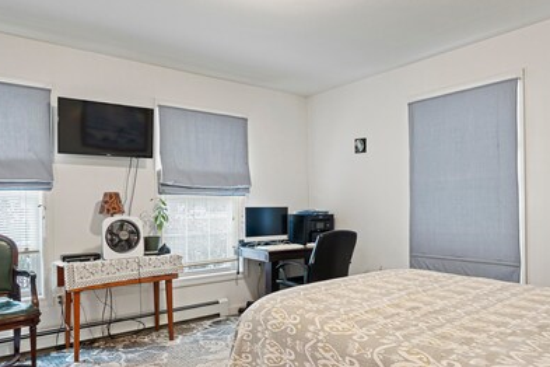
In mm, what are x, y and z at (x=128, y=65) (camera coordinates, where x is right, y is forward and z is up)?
(-1417, 4052, 1141)

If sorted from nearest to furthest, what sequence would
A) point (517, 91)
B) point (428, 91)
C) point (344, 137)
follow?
point (517, 91) → point (428, 91) → point (344, 137)

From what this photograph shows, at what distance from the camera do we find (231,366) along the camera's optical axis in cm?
193

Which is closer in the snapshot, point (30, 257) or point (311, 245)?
point (30, 257)

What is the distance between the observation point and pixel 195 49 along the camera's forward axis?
12.5 ft

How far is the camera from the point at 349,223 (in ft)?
15.5

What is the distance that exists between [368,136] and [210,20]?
85.4 inches

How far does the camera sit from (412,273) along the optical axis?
8.57ft

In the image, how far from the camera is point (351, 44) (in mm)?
3627

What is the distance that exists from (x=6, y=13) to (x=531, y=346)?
150 inches

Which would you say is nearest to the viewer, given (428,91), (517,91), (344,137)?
(517,91)

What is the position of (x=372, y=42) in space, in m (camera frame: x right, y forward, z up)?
(0.88, 3.59, 1.24)

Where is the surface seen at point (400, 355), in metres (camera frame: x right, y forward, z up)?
(0.42, 1.30, -0.58)

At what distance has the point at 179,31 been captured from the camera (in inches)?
135

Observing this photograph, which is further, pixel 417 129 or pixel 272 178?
pixel 272 178

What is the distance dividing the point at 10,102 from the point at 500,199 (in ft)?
13.7

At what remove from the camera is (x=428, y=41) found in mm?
3541

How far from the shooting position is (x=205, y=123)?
4.45 meters

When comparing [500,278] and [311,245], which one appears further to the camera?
[311,245]

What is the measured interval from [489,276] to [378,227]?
1280 mm

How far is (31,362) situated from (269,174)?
2974 millimetres

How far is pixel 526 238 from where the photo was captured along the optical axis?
10.4ft

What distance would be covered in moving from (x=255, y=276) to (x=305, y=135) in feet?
6.41
